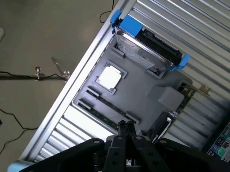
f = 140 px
(1) Pixel <80, 152> and the ram @ <111, 108>: which of them is farther from the lens? Return JSON.
Solution: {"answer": "ram @ <111, 108>"}
(2) How far does the camera sit from pixel <15, 70> in metres? Return JSON.
Solution: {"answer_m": 1.247}
(3) what's the real distance the ram @ <111, 108> to pixel <172, 148>
Report lengths in metres. Return JSON.
Solution: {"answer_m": 0.246}
(4) Is pixel <214, 121> farther from the camera than pixel <172, 148>, or is it the other way around? Return JSON.
Solution: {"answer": "pixel <214, 121>"}
(5) What's the camera's distance to pixel <39, 141> in metres? Return JSON.
Solution: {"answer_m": 0.364}
(6) Could you work out the distance between pixel <15, 70> and pixel <144, 146> in metres? Return JSON.
Solution: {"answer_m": 1.473}
(7) What's the camera depth reading for pixel <52, 107> in metres? Return JSON.
Solution: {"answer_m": 0.356}
(8) camera to pixel <144, 146> distance pls
Report lengths in metres. Return JSON.
Solution: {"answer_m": 0.098}
